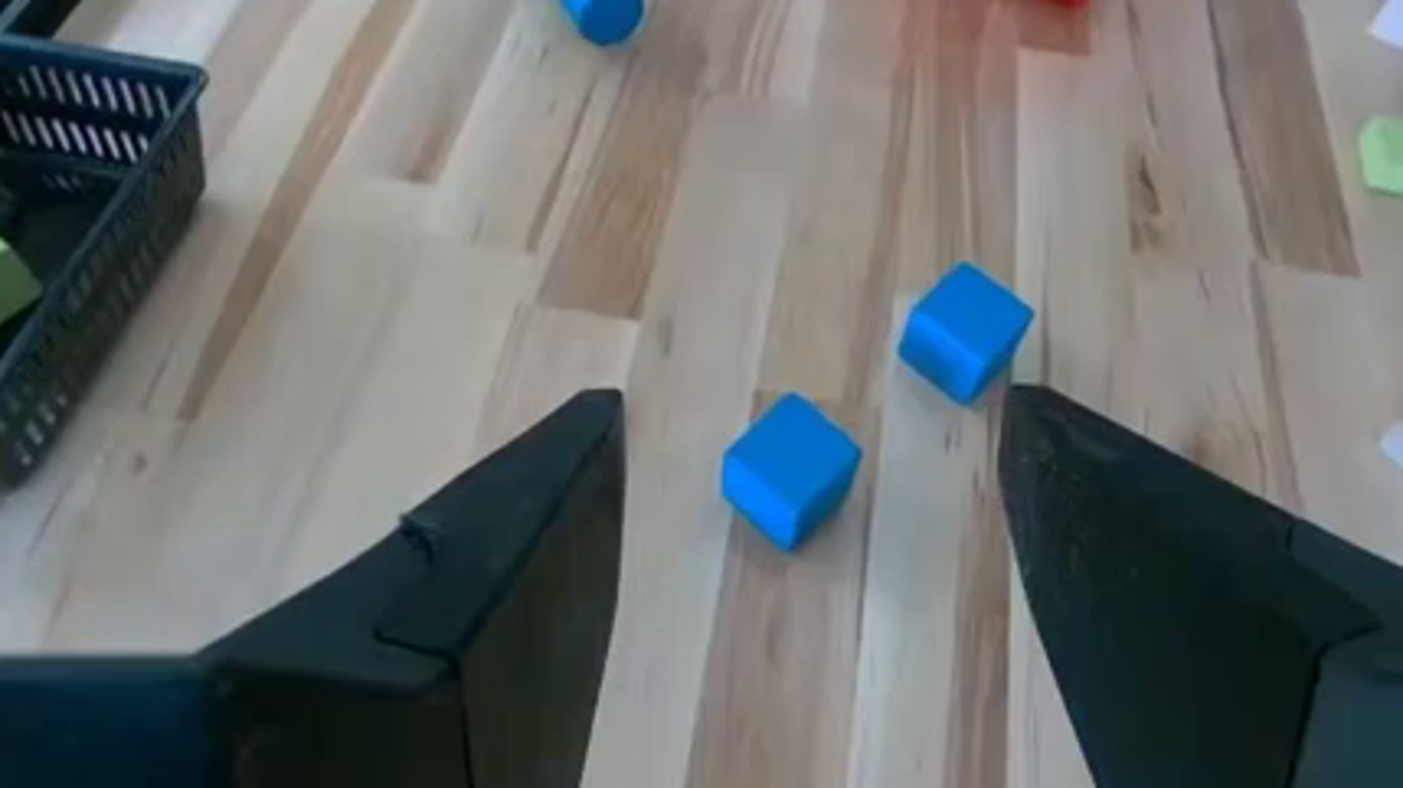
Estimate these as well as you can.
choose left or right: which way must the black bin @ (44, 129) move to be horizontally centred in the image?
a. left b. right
b.
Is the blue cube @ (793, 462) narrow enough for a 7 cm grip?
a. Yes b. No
a.
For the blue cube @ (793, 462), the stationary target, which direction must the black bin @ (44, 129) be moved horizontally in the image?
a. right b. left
a.
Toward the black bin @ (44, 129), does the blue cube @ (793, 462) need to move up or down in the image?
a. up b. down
a.
